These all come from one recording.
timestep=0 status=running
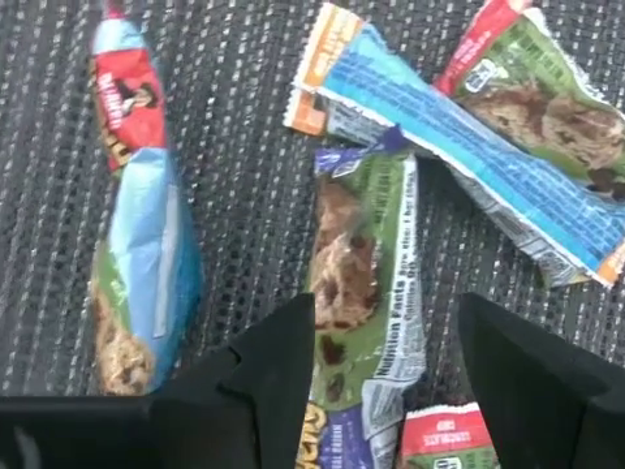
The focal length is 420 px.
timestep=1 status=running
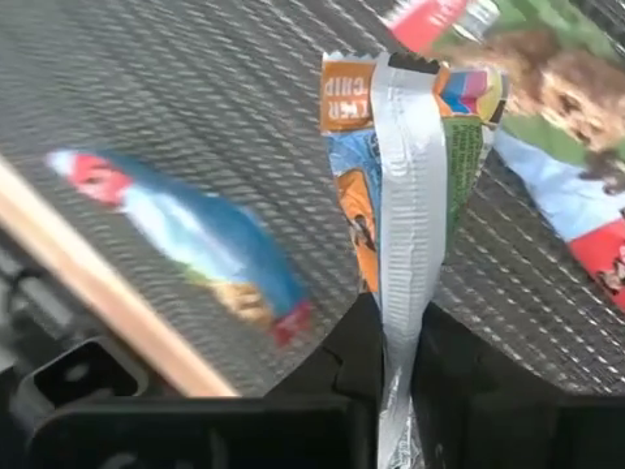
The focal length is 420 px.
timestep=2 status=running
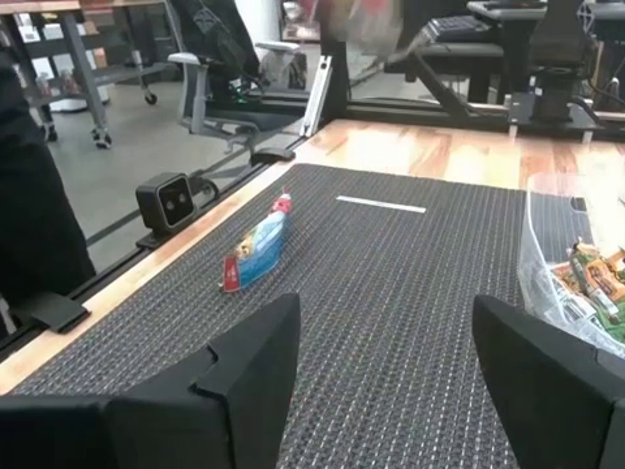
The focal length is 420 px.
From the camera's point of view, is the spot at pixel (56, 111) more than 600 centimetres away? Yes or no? no
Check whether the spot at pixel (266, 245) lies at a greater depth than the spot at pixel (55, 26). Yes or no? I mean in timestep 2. no
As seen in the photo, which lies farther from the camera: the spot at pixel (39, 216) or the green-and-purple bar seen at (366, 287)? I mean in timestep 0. the spot at pixel (39, 216)
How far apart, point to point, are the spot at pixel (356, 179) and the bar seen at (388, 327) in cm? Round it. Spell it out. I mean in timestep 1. three centimetres
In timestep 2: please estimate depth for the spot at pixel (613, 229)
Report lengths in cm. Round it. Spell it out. thirty-nine centimetres
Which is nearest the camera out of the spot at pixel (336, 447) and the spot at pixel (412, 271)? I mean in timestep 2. the spot at pixel (336, 447)
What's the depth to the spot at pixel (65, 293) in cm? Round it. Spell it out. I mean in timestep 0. sixteen centimetres
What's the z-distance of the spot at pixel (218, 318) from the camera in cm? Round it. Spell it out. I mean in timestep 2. thirty-two centimetres
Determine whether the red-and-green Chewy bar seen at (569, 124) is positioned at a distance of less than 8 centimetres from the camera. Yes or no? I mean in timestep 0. no
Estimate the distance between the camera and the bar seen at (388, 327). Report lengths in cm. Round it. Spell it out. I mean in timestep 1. nine centimetres
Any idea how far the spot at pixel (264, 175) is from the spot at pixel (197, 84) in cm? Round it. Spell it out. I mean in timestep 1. five centimetres
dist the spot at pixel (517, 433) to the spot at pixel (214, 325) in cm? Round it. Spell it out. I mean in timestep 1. nineteen centimetres
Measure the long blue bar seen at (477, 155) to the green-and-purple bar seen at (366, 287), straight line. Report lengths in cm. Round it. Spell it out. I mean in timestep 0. five centimetres
